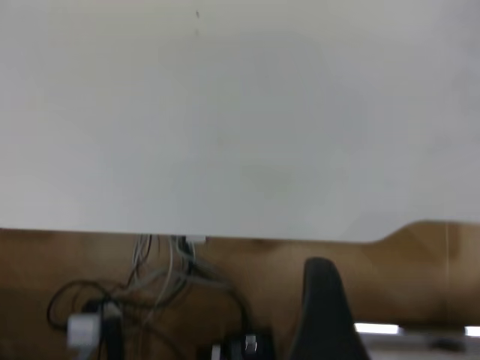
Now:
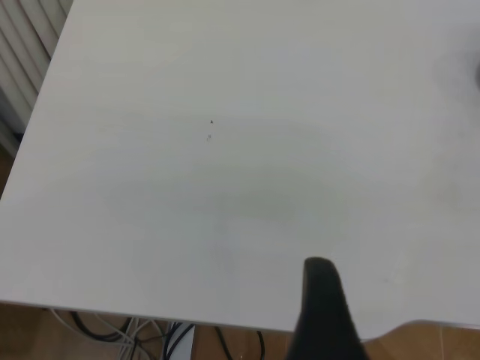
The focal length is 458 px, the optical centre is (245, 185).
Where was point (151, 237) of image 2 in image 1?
[148, 155]
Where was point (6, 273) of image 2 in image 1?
[10, 202]
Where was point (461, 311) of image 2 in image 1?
[463, 207]
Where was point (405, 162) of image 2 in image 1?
[414, 47]
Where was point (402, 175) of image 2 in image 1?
[410, 63]
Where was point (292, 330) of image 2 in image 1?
on the gripper
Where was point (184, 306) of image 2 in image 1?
[190, 222]
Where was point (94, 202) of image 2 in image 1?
[83, 121]
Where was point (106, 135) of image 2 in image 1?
[82, 41]
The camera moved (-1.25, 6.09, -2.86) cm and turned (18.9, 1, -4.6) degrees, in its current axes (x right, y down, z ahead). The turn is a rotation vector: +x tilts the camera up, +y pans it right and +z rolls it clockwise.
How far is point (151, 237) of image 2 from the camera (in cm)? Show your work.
Same point in image 1: (148, 155)
Lens distortion: small
With the camera's turn undone = (148, 155) rotated by (-18.9, -1, 4.6) degrees = (133, 301)
Parallax in y = 301 − 237 = 64 px
Pixels from centre = 301 − 185 = 116 px
Depth = (focal length × move down − pixels from centre × move ahead) / parallax = (458 × 6.09 − 116 × (-2.86)) / 64 = (2789.22 − (-331.76)) / 64 = 3120.98 / 64 = 48.8 cm
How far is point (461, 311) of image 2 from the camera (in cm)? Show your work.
Same point in image 1: (463, 207)
Lens distortion: small
With the camera's turn undone = (463, 207) rotated by (-18.9, -1, 4.6) degrees = (461, 385)
Parallax in y = 385 − 311 = 74 px
Pixels from centre = 385 − 185 = 200 px
Depth = (focal length × move down − pixels from centre × move ahead) / parallax = (458 × 6.09 − 200 × (-2.86)) / 74 = (2789.22 − (-572)) / 74 = 3361.22 / 74 = 45.4 cm
